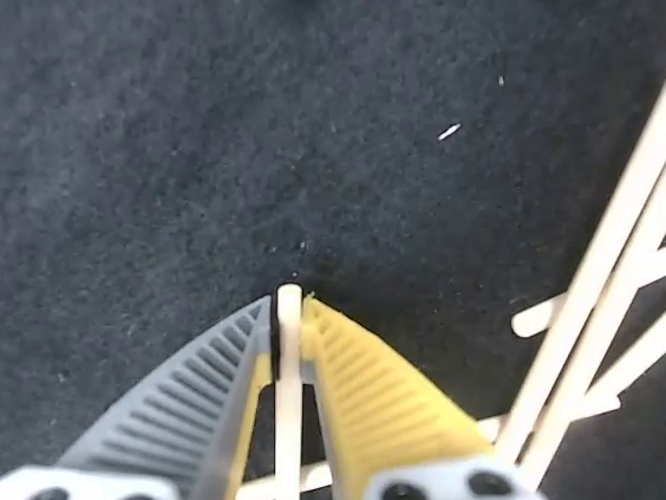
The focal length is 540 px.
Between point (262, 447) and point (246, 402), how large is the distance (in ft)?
0.13

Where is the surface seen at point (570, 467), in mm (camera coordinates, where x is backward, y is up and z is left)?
(-153, -59, -65)

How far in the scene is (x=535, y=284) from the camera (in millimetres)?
132

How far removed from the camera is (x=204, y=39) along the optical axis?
4.13 inches

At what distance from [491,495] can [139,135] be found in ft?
0.30

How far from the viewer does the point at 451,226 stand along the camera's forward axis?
124mm

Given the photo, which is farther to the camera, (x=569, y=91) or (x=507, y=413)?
(x=507, y=413)

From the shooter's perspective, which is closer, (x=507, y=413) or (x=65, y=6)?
(x=65, y=6)

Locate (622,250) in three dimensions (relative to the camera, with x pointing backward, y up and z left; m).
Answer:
(-0.130, 0.000, -0.068)

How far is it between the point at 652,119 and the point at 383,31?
62 mm

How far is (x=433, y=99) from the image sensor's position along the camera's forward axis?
114 millimetres

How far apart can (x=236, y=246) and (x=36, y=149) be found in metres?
0.05

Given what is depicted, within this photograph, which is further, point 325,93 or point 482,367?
point 482,367

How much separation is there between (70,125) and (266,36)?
4.4 centimetres

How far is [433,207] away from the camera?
4.81 inches

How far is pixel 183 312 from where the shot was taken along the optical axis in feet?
0.41

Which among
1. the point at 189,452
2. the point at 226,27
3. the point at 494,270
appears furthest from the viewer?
the point at 494,270

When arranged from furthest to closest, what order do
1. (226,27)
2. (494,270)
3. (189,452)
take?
(494,270)
(226,27)
(189,452)

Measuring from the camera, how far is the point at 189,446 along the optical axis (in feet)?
0.28

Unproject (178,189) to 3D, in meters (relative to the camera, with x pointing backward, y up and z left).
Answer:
(-0.114, 0.013, 0.033)

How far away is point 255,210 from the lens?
0.12 metres

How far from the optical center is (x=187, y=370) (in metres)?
0.10
